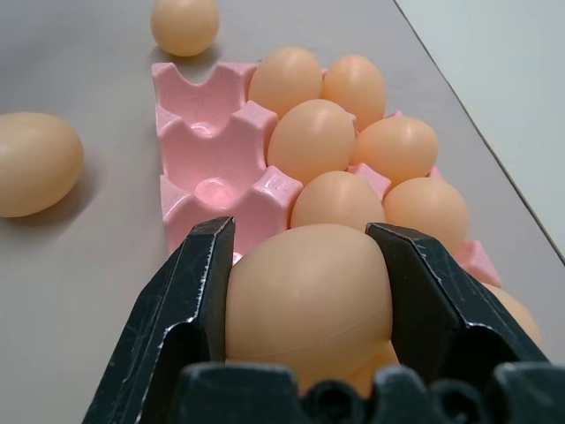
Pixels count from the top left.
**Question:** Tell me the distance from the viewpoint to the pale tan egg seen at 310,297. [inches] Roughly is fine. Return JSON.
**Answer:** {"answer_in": 3}

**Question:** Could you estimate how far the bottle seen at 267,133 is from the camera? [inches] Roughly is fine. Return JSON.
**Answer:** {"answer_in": null}

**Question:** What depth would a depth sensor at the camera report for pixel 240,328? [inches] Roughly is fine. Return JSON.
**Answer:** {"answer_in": 3}

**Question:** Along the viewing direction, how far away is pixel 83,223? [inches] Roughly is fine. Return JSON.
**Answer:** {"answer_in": 6}

